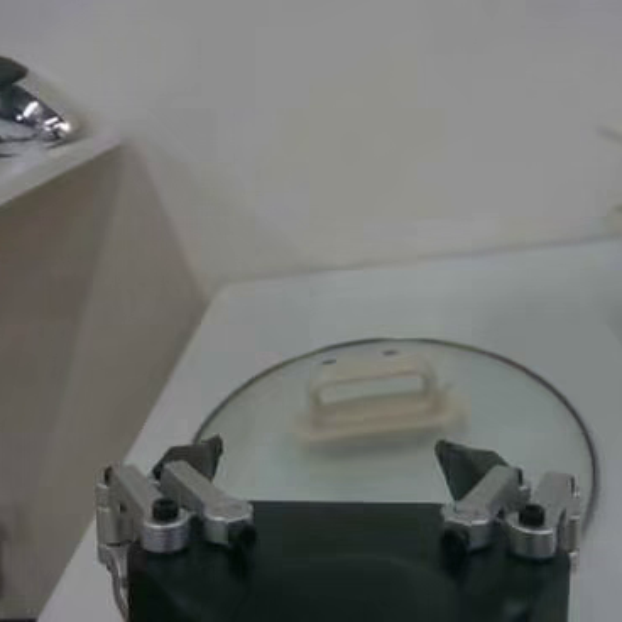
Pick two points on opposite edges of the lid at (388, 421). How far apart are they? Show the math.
True size ≈ 27.6 cm
Edges: (212, 415), (586, 428)
Size in pixels = √((586 - 212)² + (428 - 415)²) = 374 px
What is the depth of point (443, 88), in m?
0.57
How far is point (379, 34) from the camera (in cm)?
55.6
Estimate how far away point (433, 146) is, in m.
0.60
